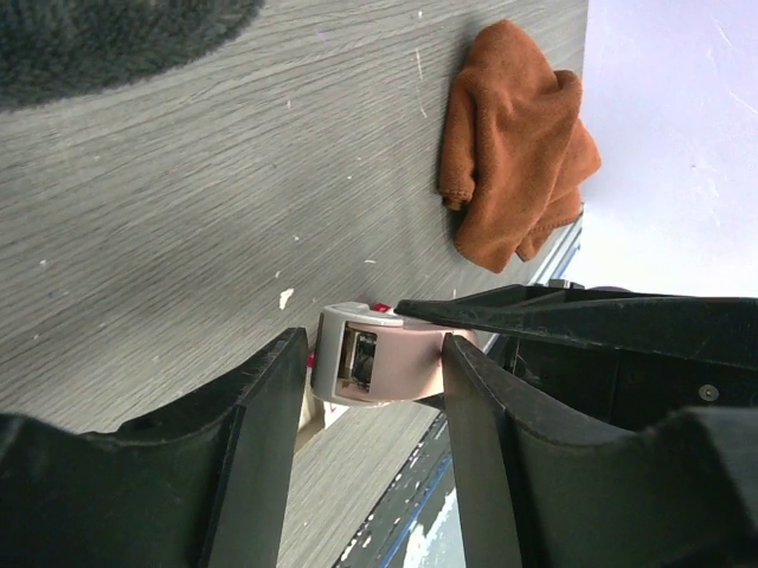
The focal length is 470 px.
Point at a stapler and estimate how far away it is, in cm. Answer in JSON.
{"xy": [374, 357], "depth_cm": 13.6}
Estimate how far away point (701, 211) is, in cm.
59.1
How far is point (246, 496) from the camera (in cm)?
8.2
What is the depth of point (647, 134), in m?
0.576
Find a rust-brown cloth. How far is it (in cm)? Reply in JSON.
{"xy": [519, 153], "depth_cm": 30.8}
